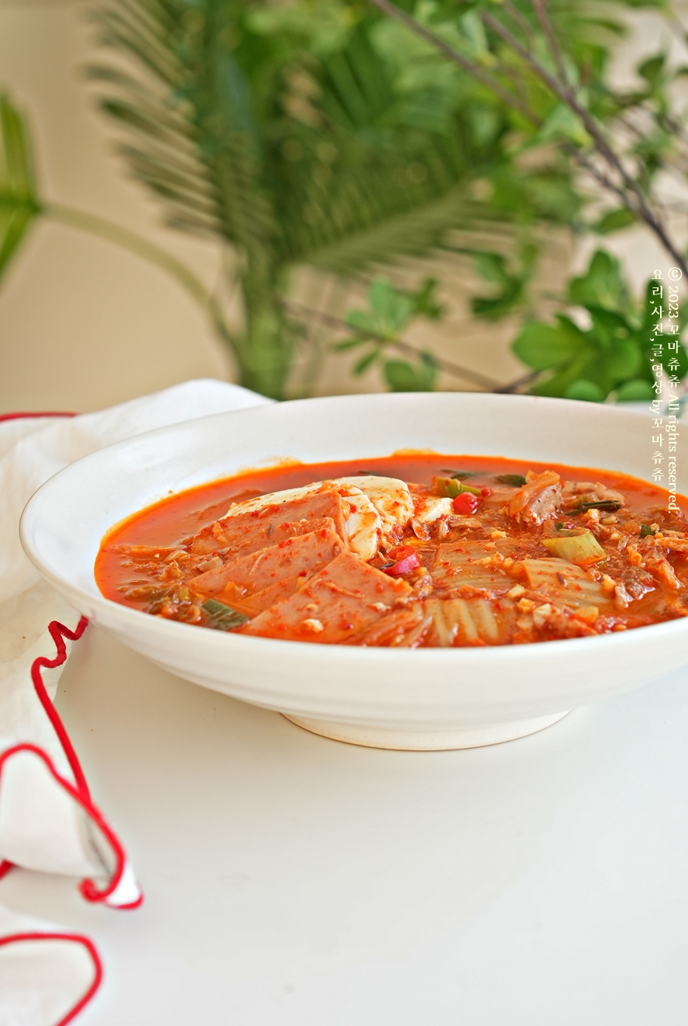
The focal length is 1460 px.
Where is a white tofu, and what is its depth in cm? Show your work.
Position in the image: (384, 502)
Edge pixels: (362, 475), (405, 527)
Size in the image = sqrt((405 - 362)^2 + (527 - 475)^2) = 67 px
Actual size: about 2.3 cm
Depth = focal length * actual size / size in the image = 1460 * 2.3 / 67 = 50.1 cm
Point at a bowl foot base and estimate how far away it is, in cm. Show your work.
Position in the image: (425, 735)
Edge pixels: (286, 718), (567, 713)
Size in the image = sqrt((567 - 286)^2 + (718 - 713)^2) = 281 px
Actual size: about 8.0 cm
Depth = focal length * actual size / size in the image = 1460 * 8.0 / 281 = 41.6 cm
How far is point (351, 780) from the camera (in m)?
0.405
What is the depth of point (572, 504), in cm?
51.1
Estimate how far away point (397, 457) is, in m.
0.571
